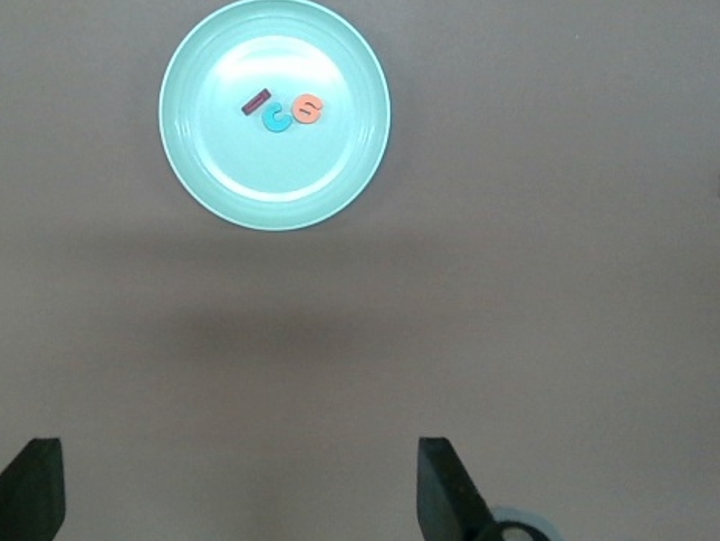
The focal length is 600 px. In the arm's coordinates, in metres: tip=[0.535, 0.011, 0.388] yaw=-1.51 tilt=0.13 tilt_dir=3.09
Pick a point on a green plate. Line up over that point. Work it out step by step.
Green plate: pixel (264, 179)
Where the gripper would land: (274, 201)
Offset right in the picture ≈ -0.009 m
Offset up in the picture ≈ 0.020 m
Picture right, in the arm's axes = (cos(yaw), sin(yaw)) = (cos(-1.51), sin(-1.51)) = (0.061, -0.998)
Picture up, in the arm's axes = (-sin(yaw), cos(yaw)) = (0.998, 0.061)
Move = offset right × picture right + offset up × picture up = -0.009 × (0.061, -0.998) + 0.020 × (0.998, 0.061) = (0.019, 0.010) m
Target = tip + move = (0.535, 0.011) + (0.019, 0.010) = (0.554, 0.021) m
Length of the move = √(0.019² + 0.010²) = 0.021 m
Lined up before moving (within 0.02 m)? 0.021 ≥ 0.02, so no
